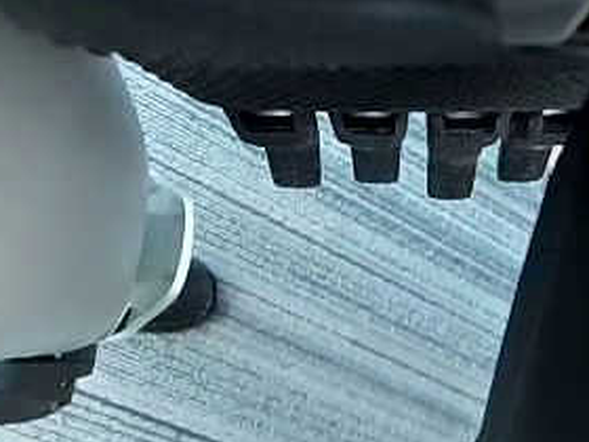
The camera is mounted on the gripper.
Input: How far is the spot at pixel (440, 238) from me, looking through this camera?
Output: about 56.3 cm
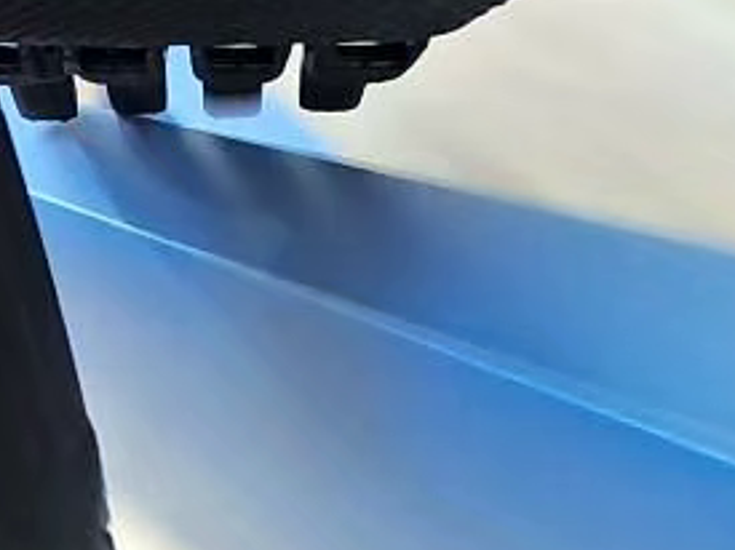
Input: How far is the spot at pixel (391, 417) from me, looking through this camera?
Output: about 12.3 cm
